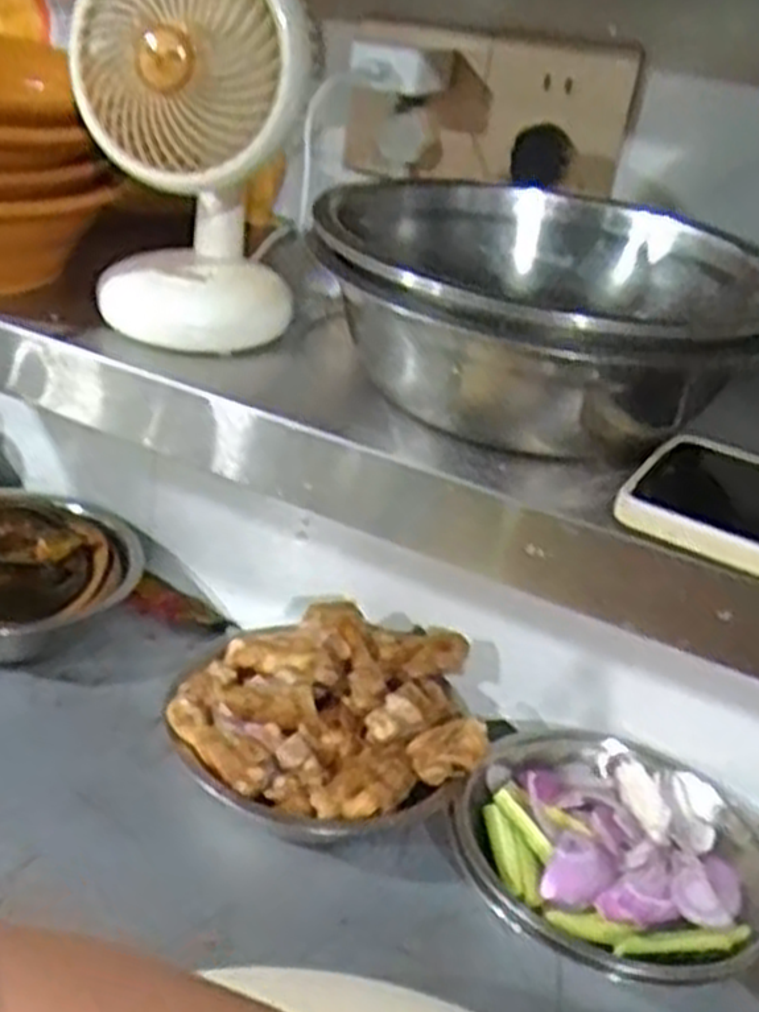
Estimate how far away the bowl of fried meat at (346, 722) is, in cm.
70.9
